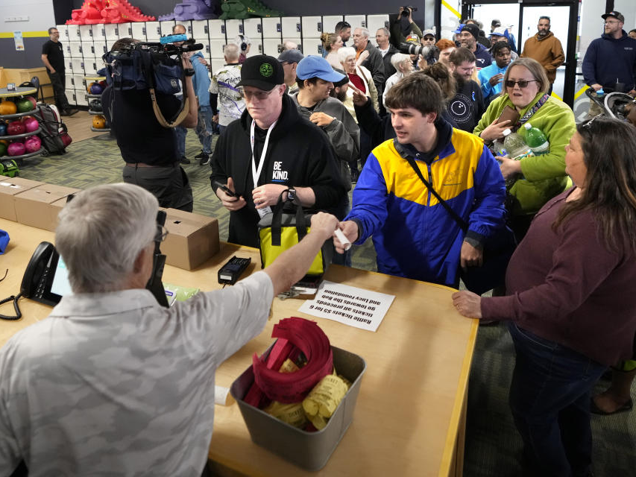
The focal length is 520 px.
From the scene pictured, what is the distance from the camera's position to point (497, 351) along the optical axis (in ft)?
9.69

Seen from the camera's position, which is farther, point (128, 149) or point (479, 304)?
point (128, 149)

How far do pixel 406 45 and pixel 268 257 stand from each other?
5.17 meters

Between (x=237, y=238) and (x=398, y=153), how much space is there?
0.94 metres

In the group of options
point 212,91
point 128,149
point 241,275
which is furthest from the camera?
point 212,91

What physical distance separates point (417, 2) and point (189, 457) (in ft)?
29.0

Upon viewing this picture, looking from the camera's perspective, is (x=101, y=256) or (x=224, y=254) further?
(x=224, y=254)

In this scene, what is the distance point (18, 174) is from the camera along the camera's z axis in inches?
256

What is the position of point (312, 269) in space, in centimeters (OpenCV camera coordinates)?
(-2, 12, 204)

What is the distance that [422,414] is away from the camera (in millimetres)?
1448

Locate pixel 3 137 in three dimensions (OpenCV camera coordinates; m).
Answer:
(-4.15, -1.33, 6.78)

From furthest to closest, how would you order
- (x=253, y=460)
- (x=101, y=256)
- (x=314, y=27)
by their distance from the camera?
1. (x=314, y=27)
2. (x=253, y=460)
3. (x=101, y=256)

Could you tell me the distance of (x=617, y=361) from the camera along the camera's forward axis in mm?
1730

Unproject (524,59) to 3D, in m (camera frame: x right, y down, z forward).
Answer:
(1.13, -0.98, 2.84)

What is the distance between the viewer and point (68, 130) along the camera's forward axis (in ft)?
30.3

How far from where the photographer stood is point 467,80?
395cm

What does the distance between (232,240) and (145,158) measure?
2.93 feet

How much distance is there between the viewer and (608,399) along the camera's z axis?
8.18 feet

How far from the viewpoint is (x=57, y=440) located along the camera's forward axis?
100 centimetres

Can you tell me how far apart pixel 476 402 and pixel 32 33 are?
12592mm

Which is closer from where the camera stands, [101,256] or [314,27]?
[101,256]

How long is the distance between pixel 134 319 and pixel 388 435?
757mm

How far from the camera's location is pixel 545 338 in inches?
67.8
